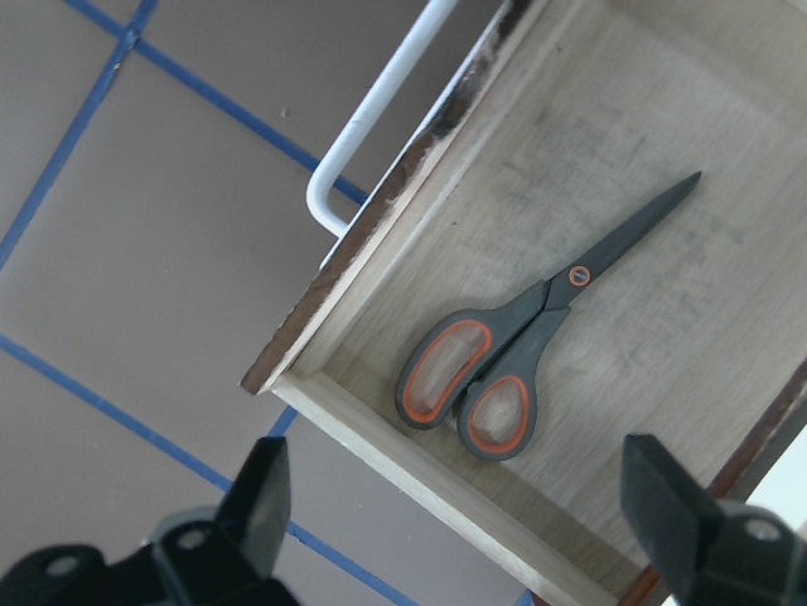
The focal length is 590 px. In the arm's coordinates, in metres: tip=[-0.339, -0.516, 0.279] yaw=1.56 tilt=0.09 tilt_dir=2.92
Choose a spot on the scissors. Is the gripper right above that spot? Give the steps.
Scissors: at (472, 366)
Where the gripper would land: (436, 341)
Error right in the image ≈ 0.018 m
Error up in the image ≈ -0.013 m
Image right, in the arm's axes = (cos(yaw), sin(yaw)) = (cos(1.56), sin(1.56)) = (0.011, 1.000)
Image up, in the arm's axes = (-sin(yaw), cos(yaw)) = (-1.000, 0.011)
Move = error right · image right + error up · image up = 0.018 · (0.011, 1.000) + (-0.013) · (-1.000, 0.011) = (0.013, 0.018) m
Goal = tip + move = (-0.339, -0.516) + (0.013, 0.018) = (-0.326, -0.498) m
Length of the move = √(0.013² + 0.018²) = 0.022 m
Lined up (within 0.02 m)? 0.022 ≥ 0.02, so no
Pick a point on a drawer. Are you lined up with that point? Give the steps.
Drawer: at (589, 104)
Where the gripper would land: (436, 341)
Error right in the image ≈ 0.080 m
Error up in the image ≈ 0.122 m
Image right, in the arm's axes = (cos(yaw), sin(yaw)) = (cos(1.56), sin(1.56)) = (0.011, 1.000)
Image up, in the arm's axes = (-sin(yaw), cos(yaw)) = (-1.000, 0.011)
Move = error right · image right + error up · image up = 0.080 · (0.011, 1.000) + 0.122 · (-1.000, 0.011) = (-0.121, 0.081) m
Goal = tip + move = (-0.339, -0.516) + (-0.121, 0.081) = (-0.460, -0.435) m
Length of the move = √((-0.121)² + 0.081²) = 0.146 m
Lined up (within 0.02 m)? 0.146 ≥ 0.02, so no
